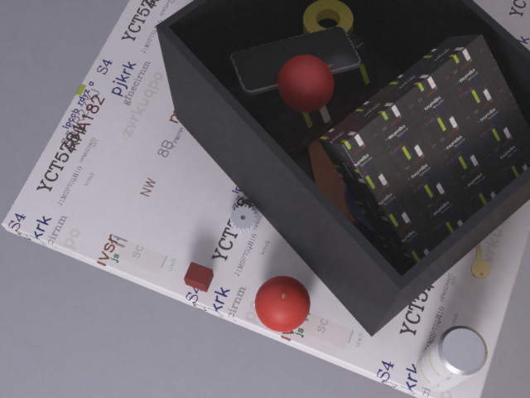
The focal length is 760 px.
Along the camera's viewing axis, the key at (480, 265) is 38.6 inches out.
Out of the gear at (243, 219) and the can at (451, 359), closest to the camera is the can.
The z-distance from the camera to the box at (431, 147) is 32.8 inches.
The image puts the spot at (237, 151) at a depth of 36.0 inches.
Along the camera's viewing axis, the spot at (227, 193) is 40.2 inches out.
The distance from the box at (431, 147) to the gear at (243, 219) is 11.3 inches.
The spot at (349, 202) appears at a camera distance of 37.5 inches.
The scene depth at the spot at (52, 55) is 82.4 inches.
